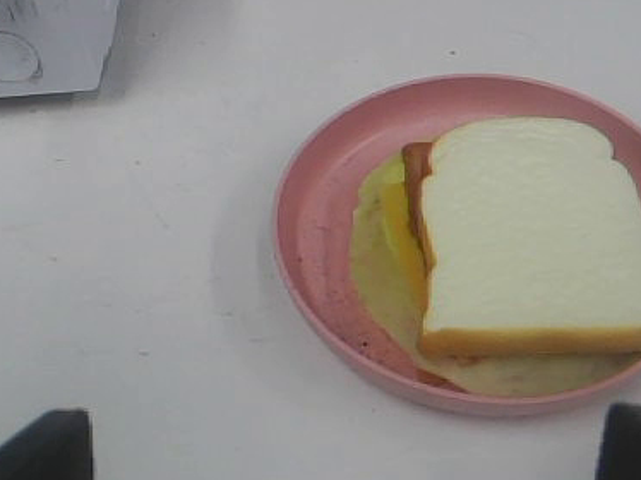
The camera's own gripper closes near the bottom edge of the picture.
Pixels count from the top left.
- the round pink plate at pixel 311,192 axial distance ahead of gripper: 34.0 cm
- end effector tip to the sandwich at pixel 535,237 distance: 28.2 cm
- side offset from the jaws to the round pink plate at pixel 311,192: Left: 1.1 cm
